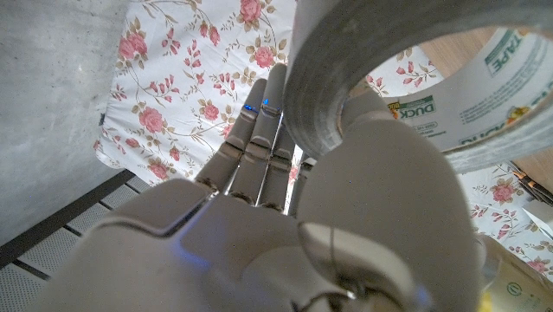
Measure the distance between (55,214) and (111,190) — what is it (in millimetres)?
276

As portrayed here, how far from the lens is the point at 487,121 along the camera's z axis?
9.8cm

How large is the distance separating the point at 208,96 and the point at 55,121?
0.595 meters

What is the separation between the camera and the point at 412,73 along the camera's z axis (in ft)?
1.574

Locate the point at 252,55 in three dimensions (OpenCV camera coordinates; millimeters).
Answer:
(-64, -248, 525)

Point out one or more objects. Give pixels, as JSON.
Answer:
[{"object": "roll", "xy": [390, 95]}]

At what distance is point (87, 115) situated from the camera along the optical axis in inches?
31.87

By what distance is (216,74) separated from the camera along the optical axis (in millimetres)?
559

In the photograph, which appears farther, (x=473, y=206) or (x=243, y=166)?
(x=473, y=206)

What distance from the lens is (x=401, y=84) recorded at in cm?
49.2

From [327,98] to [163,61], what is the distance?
2.103 feet

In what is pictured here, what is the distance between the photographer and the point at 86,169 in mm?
1041

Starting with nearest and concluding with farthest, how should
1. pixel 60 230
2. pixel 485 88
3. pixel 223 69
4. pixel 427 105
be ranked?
pixel 485 88 < pixel 427 105 < pixel 223 69 < pixel 60 230

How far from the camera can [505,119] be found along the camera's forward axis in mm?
91

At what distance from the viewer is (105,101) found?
0.842 m

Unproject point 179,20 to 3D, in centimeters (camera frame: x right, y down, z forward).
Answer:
(-25.5, -32.9, 52.5)

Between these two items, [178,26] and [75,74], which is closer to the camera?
[178,26]

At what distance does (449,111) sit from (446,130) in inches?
0.46
